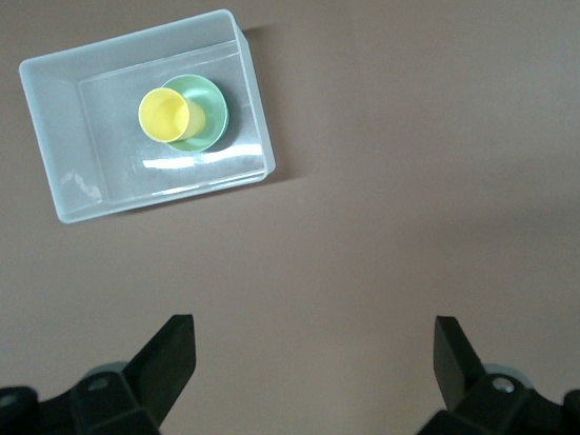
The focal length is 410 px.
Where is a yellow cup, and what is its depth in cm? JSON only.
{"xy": [170, 118], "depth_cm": 63.8}
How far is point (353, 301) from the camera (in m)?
0.673
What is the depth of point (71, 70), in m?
0.631
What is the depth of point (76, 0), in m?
0.667
